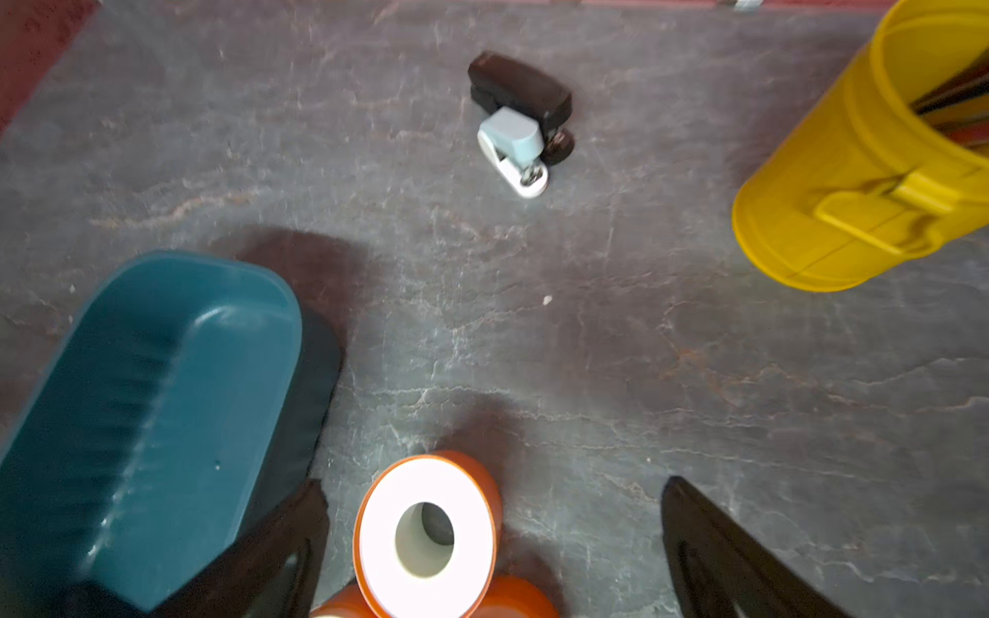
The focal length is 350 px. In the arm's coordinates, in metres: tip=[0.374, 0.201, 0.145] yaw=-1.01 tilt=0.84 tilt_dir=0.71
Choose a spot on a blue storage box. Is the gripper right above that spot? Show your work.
Blue storage box: at (163, 443)
Where the gripper would land: (524, 468)
Gap right in the picture ≈ -0.262 m
Gap up in the picture ≈ 0.012 m
Picture right, in the arm's axes = (cos(yaw), sin(yaw)) = (cos(-1.01), sin(-1.01)) = (0.532, -0.847)
Picture up, in the arm's axes = (-sin(yaw), cos(yaw)) = (0.847, 0.532)
Move = gap right * picture right + gap up * picture up = -0.262 * (0.532, -0.847) + 0.012 * (0.847, 0.532) = (-0.129, 0.228) m
Goal = tip + move = (0.374, 0.201) + (-0.129, 0.228) = (0.245, 0.429) m
Length of the move = sqrt((-0.129)^2 + 0.228^2) = 0.262 m
Lined up (within 0.02 m)? 0.262 >= 0.02, so no
